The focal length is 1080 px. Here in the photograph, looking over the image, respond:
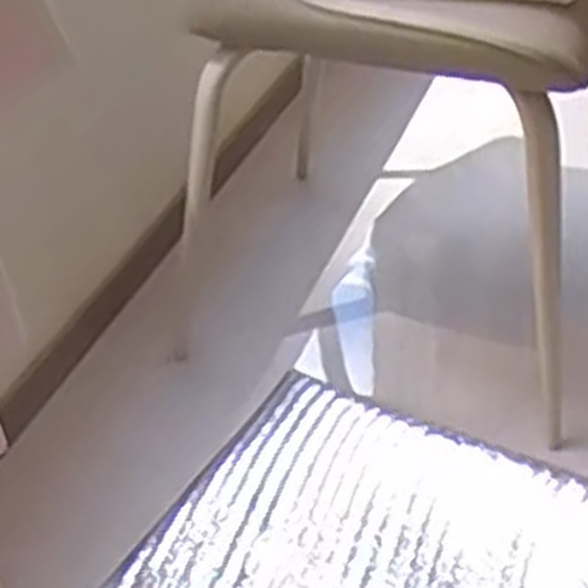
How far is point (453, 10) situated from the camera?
3.617ft

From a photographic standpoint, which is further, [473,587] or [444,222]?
[444,222]

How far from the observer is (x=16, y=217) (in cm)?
126.7

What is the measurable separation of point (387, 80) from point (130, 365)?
2.100 feet

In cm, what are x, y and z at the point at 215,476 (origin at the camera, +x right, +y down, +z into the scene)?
(-7.6, 17.9, 107.8)

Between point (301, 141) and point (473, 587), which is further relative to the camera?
point (301, 141)

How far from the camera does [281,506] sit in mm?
1036

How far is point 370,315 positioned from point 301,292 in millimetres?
863

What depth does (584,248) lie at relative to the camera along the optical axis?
5.307 feet

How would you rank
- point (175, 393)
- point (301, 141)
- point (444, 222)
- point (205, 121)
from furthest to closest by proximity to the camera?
1. point (444, 222)
2. point (301, 141)
3. point (175, 393)
4. point (205, 121)

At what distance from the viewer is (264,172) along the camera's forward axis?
1.722 m

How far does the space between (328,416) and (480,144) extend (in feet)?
3.702

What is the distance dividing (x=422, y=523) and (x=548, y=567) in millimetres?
122

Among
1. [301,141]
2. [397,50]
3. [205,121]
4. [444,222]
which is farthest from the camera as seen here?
[444,222]

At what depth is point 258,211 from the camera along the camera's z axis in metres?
1.696

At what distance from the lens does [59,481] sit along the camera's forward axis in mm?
1290

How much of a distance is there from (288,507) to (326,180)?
0.819m

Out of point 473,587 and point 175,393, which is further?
point 175,393

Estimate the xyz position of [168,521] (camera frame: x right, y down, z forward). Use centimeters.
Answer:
(-12.1, 22.1, 107.2)

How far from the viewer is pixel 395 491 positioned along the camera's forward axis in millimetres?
988

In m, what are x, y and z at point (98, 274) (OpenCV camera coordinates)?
(-0.251, -0.026, 1.419)

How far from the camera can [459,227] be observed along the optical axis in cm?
224.7

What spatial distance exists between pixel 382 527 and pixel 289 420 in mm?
153
